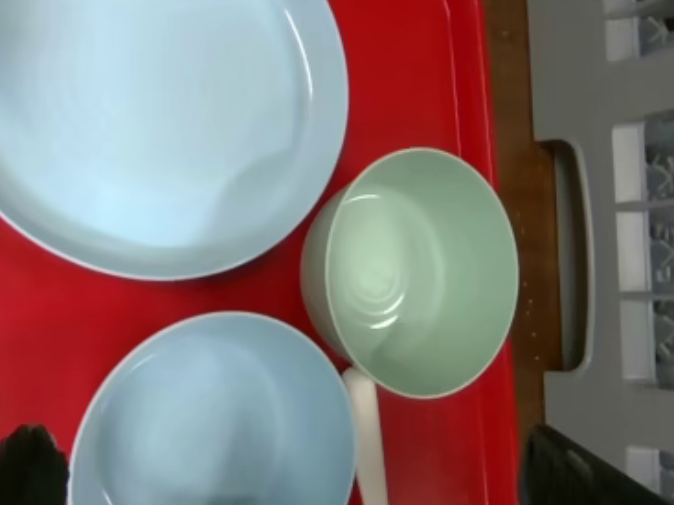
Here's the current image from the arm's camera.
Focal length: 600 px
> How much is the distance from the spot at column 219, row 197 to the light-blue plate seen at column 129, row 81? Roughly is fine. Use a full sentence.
The spot at column 219, row 197 and the light-blue plate seen at column 129, row 81 are 6 cm apart.
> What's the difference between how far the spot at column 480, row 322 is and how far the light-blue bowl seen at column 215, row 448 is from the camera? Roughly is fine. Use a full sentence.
The extra depth of the spot at column 480, row 322 over the light-blue bowl seen at column 215, row 448 is 5 cm.
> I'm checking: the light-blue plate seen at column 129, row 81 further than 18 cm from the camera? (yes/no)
yes
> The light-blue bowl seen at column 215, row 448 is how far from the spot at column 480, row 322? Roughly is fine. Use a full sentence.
distance from the spot at column 480, row 322 to the light-blue bowl seen at column 215, row 448 is roughly 15 cm
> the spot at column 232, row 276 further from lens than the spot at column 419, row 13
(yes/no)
no
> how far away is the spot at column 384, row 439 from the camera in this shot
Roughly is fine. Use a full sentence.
The z-distance from the camera to the spot at column 384, row 439 is 33 cm.
